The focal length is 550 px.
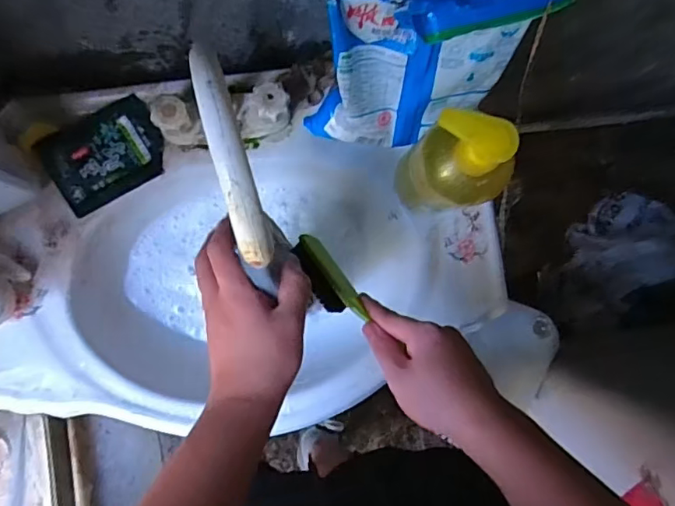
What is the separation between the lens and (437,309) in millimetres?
649

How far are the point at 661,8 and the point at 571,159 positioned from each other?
0.649m

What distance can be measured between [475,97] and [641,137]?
1097 mm

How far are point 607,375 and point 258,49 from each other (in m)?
1.369

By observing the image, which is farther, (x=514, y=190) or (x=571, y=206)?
(x=571, y=206)

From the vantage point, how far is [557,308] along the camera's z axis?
143.7 cm

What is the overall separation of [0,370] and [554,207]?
1.155 m

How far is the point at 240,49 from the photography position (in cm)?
60.1

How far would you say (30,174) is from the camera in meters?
0.591

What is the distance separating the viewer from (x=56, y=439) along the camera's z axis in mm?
1240

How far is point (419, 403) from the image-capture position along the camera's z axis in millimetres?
466

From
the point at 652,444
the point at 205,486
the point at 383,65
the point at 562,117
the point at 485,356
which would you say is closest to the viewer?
the point at 205,486

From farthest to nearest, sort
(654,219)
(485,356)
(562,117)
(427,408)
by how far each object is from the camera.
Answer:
1. (654,219)
2. (485,356)
3. (562,117)
4. (427,408)

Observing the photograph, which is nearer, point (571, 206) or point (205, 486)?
point (205, 486)

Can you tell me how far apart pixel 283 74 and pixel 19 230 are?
1.081 feet

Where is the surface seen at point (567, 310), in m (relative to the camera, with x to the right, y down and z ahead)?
(0.613, 0.152, 1.441)

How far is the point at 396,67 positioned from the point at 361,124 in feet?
0.227

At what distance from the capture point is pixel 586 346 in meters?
1.515

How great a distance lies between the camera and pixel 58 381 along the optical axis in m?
0.611

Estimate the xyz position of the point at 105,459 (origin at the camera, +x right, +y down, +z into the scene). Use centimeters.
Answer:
(-51.5, 46.1, 127.6)

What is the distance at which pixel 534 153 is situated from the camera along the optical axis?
4.160 feet

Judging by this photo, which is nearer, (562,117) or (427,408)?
(427,408)

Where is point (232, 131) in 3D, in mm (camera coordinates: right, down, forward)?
(-71, -83, 381)
